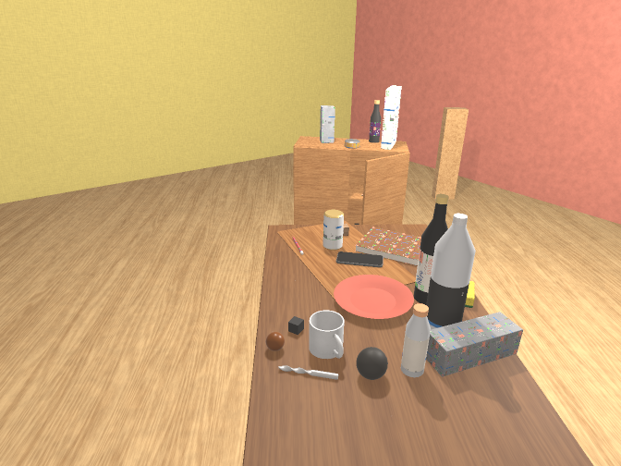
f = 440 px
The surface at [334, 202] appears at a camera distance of 2.5 m.
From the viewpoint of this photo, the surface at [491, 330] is 1.0 m away.
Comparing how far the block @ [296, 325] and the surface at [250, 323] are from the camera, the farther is the surface at [250, 323].
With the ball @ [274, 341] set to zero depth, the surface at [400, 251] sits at 0.4 m.
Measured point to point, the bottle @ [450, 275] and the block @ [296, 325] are 0.4 m apart.
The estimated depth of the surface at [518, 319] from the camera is 2.4 m.
